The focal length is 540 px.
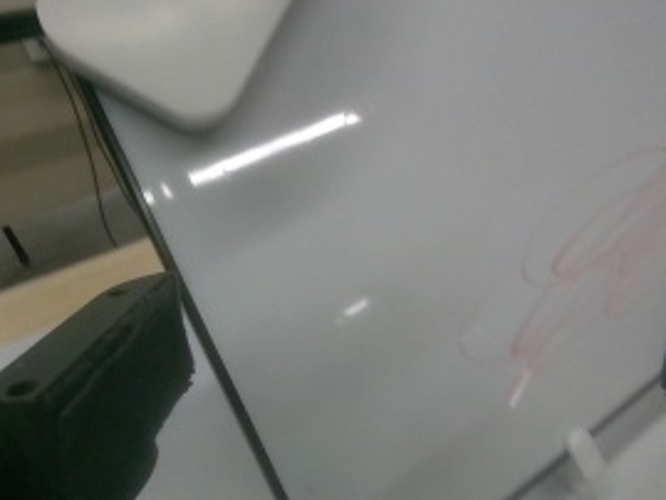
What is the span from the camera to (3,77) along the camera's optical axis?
1.25 metres

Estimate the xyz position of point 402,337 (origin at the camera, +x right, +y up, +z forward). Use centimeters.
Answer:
(2.7, -3.3, 20.3)

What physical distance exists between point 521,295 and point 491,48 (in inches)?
4.33

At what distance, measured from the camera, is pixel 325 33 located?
20.5 centimetres

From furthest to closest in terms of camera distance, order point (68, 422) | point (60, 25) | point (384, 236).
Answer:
point (384, 236) → point (60, 25) → point (68, 422)

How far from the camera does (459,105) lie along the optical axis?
225 mm

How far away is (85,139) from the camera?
1337mm

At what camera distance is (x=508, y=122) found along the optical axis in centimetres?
23.4

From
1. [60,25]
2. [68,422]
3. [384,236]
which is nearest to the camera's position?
[68,422]

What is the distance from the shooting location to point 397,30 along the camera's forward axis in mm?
217

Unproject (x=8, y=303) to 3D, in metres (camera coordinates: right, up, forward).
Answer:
(-0.254, -0.042, 0.438)

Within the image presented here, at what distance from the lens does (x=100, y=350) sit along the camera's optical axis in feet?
0.24

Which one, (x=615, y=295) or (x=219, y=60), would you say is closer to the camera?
(x=219, y=60)

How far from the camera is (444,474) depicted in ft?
0.66

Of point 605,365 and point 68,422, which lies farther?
point 605,365

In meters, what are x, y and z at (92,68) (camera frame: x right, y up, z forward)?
(-0.072, 0.055, 0.167)

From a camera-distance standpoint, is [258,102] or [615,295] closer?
[258,102]

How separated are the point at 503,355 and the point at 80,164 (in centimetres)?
139.8

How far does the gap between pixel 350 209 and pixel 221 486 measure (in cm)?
15.6

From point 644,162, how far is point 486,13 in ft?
0.36

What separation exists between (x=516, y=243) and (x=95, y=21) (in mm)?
175

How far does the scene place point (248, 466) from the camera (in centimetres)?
26.8

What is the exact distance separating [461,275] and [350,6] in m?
0.12
